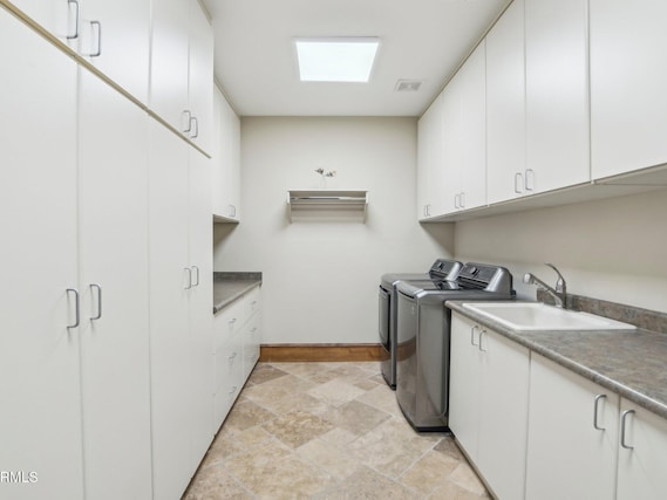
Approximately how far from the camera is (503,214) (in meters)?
2.45

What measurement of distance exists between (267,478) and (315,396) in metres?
0.94

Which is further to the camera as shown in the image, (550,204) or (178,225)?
(550,204)

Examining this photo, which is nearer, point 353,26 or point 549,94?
point 549,94

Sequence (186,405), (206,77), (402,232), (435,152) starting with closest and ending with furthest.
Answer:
1. (186,405)
2. (206,77)
3. (435,152)
4. (402,232)

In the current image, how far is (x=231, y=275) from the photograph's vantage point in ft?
10.8

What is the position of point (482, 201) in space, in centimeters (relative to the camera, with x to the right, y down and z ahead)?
(97, -31, 202)

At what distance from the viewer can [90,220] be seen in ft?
2.83

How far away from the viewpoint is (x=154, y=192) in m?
1.20

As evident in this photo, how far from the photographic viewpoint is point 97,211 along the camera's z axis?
89 centimetres

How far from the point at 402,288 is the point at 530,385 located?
120cm

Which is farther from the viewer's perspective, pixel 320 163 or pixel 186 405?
pixel 320 163

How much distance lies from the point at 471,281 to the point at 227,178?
2.29m

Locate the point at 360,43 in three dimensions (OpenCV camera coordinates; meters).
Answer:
(0.18, -1.41, 2.10)

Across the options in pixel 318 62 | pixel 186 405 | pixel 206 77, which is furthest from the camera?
pixel 318 62

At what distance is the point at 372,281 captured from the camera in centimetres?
338

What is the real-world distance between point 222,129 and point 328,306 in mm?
2036

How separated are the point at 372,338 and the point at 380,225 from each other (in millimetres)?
1253

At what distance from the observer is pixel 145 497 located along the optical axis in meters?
1.14

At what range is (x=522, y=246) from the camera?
2.21 meters

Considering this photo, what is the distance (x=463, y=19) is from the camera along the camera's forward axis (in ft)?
6.13

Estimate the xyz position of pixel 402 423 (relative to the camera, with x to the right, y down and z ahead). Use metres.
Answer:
(0.49, 1.24, 2.19)

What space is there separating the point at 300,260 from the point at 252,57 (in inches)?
75.1
